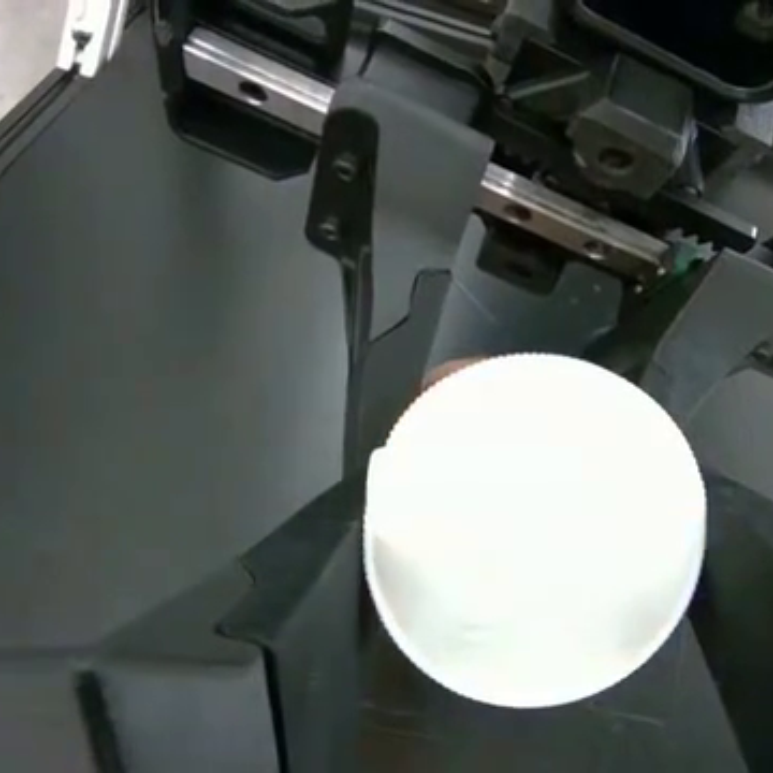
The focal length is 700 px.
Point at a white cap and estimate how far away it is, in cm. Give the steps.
Position in the image: (537, 505)
Edge pixels: (534, 355), (534, 705)
Size in pixels = 705 - 355 = 350 px
True size ≈ 4.3 cm
Distance = focal length · true size / size in pixels = 700 · 4.3 / 350 = 8.6 cm
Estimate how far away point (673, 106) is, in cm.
13.2
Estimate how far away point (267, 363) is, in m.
0.281
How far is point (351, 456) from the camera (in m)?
0.124
